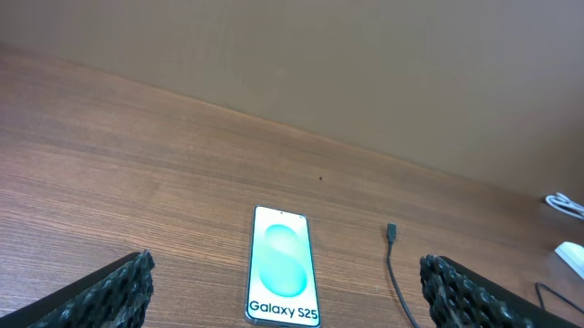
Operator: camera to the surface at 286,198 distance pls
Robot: Approx. 41.5 centimeters
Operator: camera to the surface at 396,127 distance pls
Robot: Approx. 64.0 centimeters
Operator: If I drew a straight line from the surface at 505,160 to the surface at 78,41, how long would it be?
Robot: Approx. 93.3 centimeters
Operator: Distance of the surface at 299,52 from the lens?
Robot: Approx. 55.1 centimeters
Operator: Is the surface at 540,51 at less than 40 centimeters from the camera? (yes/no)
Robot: No
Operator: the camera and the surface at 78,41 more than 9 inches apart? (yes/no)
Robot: Yes
